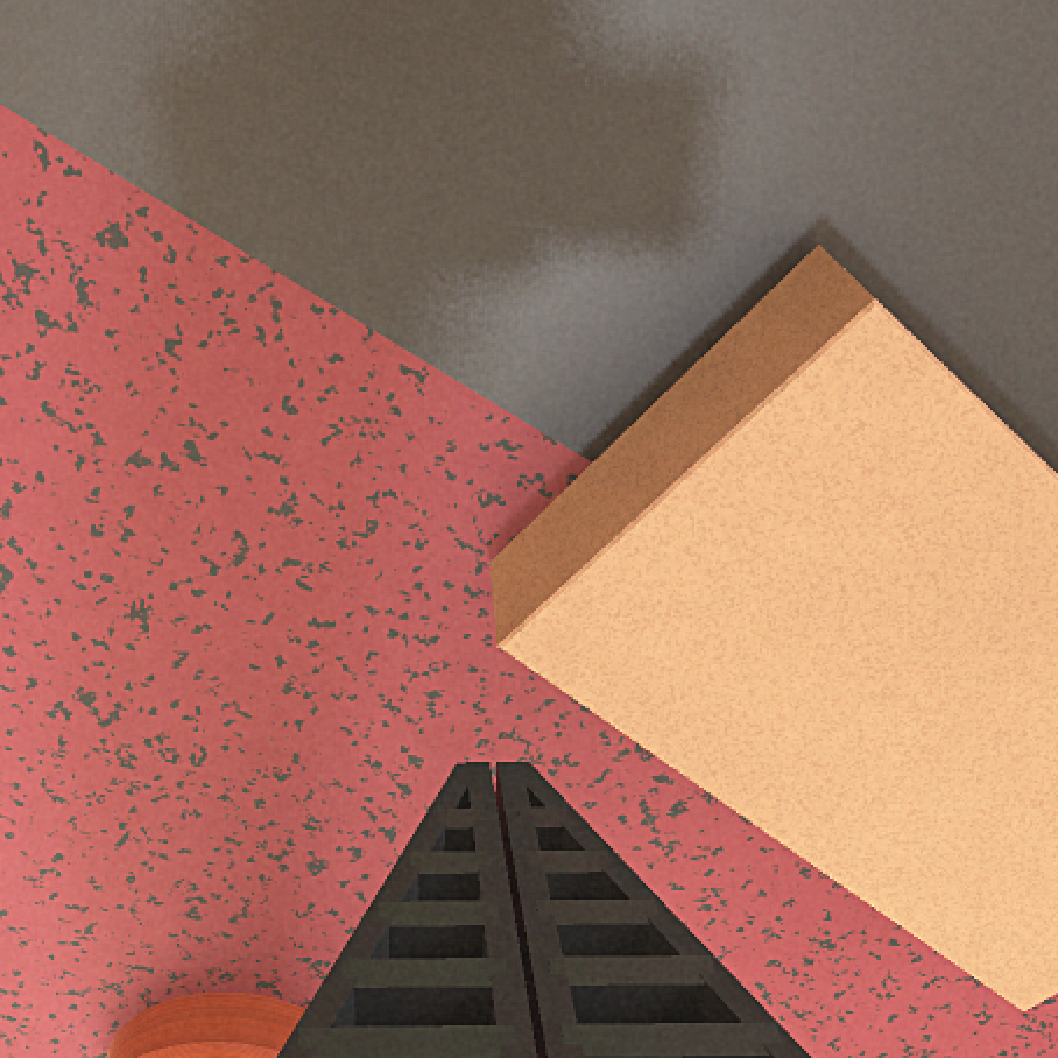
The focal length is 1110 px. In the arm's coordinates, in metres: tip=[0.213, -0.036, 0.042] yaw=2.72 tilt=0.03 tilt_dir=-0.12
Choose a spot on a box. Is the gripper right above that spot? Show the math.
Box: pixel (896, 646)
Spot straight below the gripper: (459, 338)
Offset right in the picture ≈ 0.096 m
Offset up in the picture ≈ -0.057 m
Picture right, in the arm's axes = (cos(yaw), sin(yaw)) = (cos(2.72), sin(2.72)) = (-0.912, 0.409)
Picture up, in the arm's axes = (-sin(yaw), cos(yaw)) = (-0.409, -0.912)
Move = offset right × picture right + offset up × picture up = 0.096 × (-0.912, 0.409) + (-0.057) × (-0.409, -0.912) = (-0.064, 0.091) m
New position = tip + move = (0.213, -0.036) + (-0.064, 0.091) = (0.149, 0.055) m
Length of the move = √((-0.064)² + 0.091²) = 0.111 m
Lined up (within 0.02 m)? 0.111 ≥ 0.02, so no
